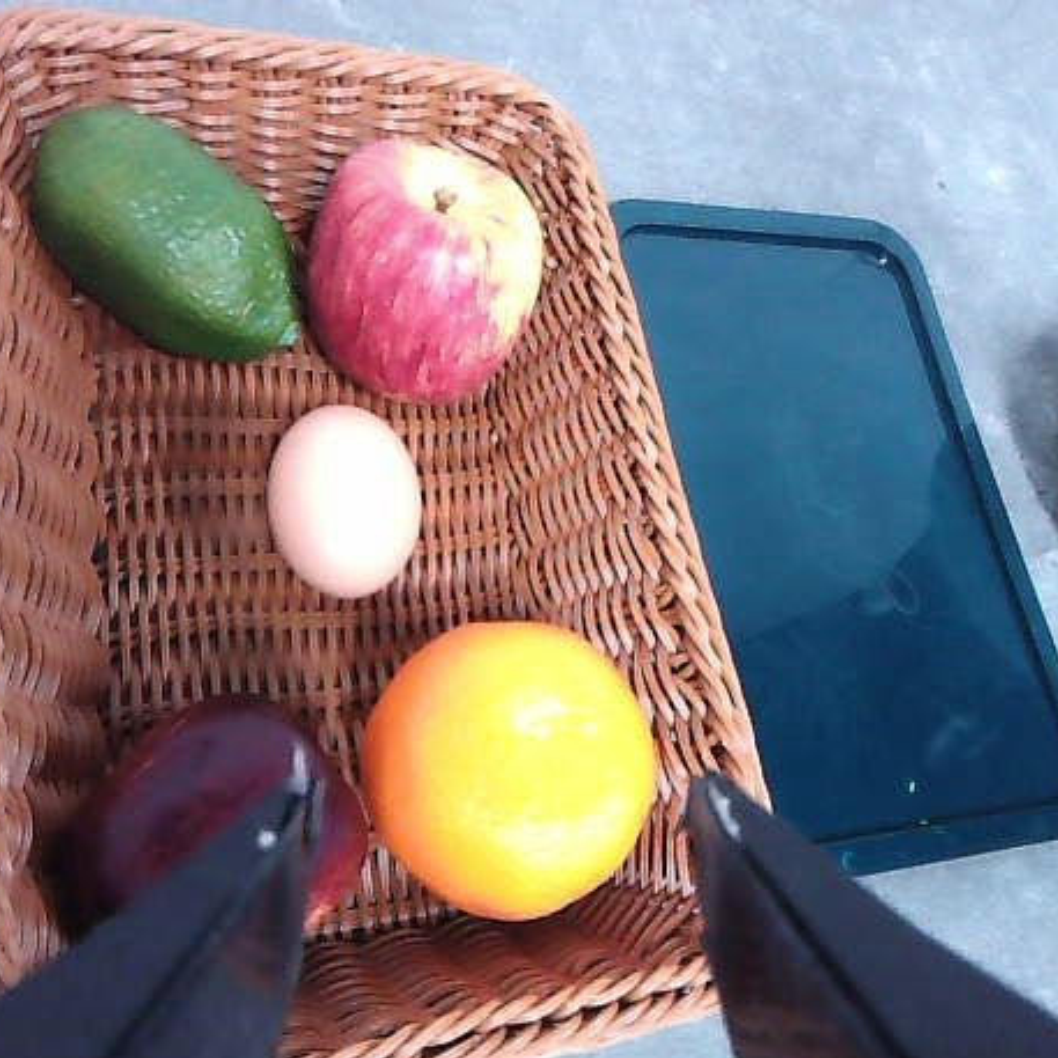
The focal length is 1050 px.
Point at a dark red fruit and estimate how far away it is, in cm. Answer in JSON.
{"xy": [197, 790], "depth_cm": 23.1}
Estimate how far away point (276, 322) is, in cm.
31.4
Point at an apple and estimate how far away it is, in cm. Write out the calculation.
Position in the image: (422, 269)
Edge pixels: (377, 389), (466, 153)
Size in pixels = sqrt((466 - 377)^2 + (389 - 153)^2) = 252 px
True size ≈ 7.6 cm
Depth = focal length * true size / size in pixels = 1050 * 7.6 / 252 = 31.7 cm
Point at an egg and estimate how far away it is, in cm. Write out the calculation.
Position in the image: (343, 498)
Edge pixels: (343, 406), (343, 598)
Size in pixels = 598 - 406 = 192 px
True size ≈ 5.6 cm
Depth = focal length * true size / size in pixels = 1050 * 5.6 / 192 = 30.6 cm
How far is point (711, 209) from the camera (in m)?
0.445
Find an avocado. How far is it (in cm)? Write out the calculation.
Position in the image: (165, 232)
Edge pixels: (111, 312), (224, 165)
Size in pixels = sqrt((224 - 111)^2 + (312 - 165)^2) = 185 px
True size ≈ 5.4 cm
Depth = focal length * true size / size in pixels = 1050 * 5.4 / 185 = 30.6 cm
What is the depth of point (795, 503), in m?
0.406
